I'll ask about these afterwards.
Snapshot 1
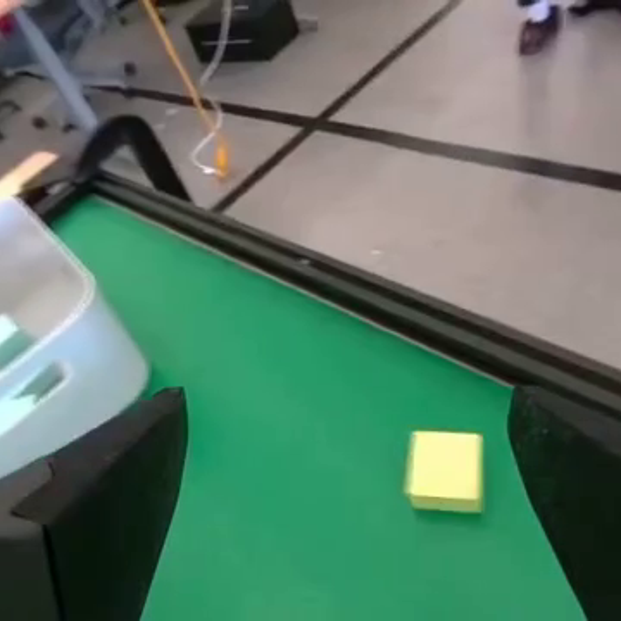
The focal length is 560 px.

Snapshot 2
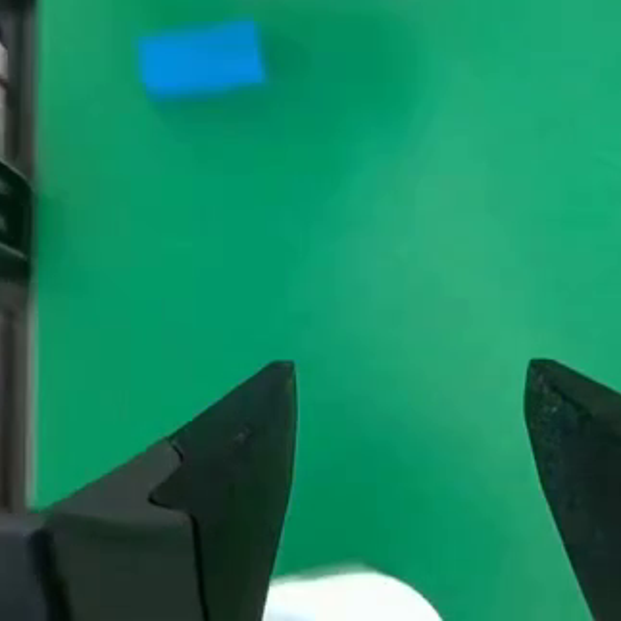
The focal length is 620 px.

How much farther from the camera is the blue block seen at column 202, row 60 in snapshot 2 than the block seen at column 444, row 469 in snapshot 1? 0.065 m
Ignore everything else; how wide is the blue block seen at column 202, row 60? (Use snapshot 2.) 0.034 m
